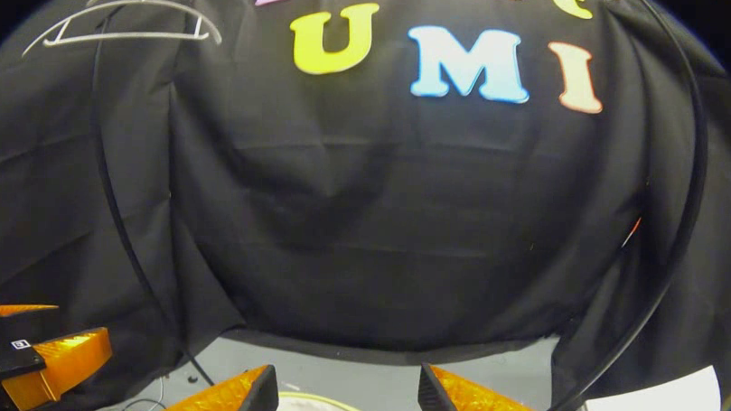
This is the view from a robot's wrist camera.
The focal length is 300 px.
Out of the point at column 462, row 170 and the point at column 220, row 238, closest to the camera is the point at column 462, row 170.
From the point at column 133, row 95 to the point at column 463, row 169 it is 1200 mm.
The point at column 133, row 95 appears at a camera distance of 747 mm.
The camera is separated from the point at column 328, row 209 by 898 mm.
